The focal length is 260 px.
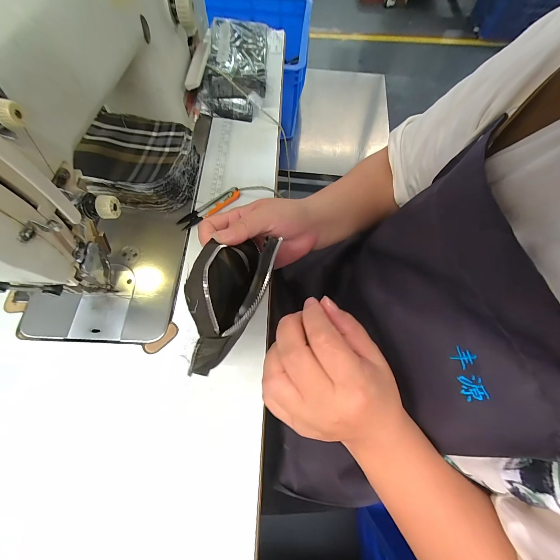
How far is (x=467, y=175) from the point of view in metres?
0.185

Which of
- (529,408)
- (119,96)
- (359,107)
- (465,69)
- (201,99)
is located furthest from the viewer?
(465,69)

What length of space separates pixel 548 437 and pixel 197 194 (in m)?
0.431

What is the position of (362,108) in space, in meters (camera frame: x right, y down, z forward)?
(0.287, -0.591, 0.889)

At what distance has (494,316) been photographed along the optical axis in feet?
0.578

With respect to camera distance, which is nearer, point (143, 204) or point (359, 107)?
point (143, 204)

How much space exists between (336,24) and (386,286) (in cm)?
213.4

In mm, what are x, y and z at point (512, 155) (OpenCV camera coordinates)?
(167, -89, 185)

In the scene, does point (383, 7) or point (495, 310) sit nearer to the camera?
point (495, 310)

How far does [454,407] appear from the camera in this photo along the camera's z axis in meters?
0.201

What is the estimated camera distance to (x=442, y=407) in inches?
8.25

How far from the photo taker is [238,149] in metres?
0.432

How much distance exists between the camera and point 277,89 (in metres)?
0.472

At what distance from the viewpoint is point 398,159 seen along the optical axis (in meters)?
0.327

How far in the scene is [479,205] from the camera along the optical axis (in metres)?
0.169

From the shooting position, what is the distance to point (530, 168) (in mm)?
175

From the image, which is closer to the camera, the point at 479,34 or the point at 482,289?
the point at 482,289

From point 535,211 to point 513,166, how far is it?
36 millimetres

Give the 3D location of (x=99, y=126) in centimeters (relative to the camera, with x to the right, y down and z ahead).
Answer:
(-26.0, -22.1, 37.0)

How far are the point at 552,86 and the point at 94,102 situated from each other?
35.5 cm

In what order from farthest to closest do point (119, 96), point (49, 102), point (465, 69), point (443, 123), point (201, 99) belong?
point (465, 69) → point (201, 99) → point (119, 96) → point (443, 123) → point (49, 102)

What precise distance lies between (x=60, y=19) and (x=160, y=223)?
0.733ft

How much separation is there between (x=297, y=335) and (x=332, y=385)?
1.52 inches
